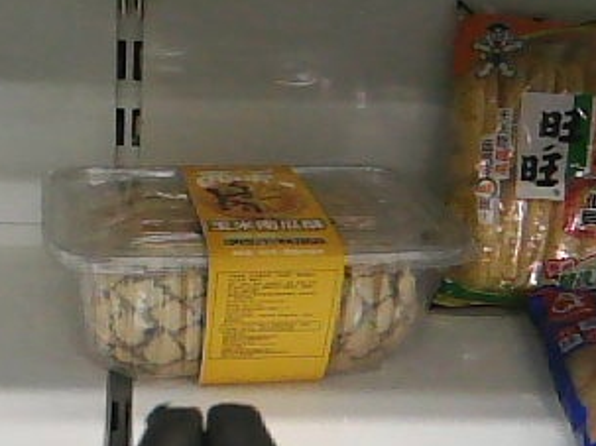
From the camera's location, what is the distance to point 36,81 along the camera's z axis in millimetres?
662

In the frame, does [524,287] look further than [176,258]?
Yes

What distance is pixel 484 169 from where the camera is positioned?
65.3 centimetres

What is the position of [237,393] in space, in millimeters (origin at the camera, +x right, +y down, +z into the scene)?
(-34, 96, 539)

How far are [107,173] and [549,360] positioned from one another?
0.290 meters

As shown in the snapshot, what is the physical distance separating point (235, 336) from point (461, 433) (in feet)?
0.425

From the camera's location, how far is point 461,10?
0.671 meters

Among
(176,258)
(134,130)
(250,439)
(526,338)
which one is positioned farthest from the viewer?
(134,130)

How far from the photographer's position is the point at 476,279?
663 mm

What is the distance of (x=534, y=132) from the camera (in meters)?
0.653

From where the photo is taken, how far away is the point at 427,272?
0.548 m

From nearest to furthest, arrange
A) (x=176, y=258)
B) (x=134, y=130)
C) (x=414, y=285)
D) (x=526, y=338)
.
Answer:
(x=176, y=258), (x=414, y=285), (x=526, y=338), (x=134, y=130)

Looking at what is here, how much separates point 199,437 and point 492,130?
1.879ft

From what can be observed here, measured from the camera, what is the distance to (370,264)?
0.520 meters

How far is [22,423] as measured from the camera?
49.8 centimetres

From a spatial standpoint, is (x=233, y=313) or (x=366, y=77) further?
(x=366, y=77)

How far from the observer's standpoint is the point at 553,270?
2.170 ft

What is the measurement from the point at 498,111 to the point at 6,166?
0.342 metres

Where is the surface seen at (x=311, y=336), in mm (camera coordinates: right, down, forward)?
(8, 63, 532)

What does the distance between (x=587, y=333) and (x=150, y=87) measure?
0.326 m

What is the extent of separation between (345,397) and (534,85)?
25.0 centimetres

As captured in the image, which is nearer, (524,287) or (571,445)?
(571,445)

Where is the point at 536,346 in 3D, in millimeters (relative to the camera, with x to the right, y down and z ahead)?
(148, 78, 624)
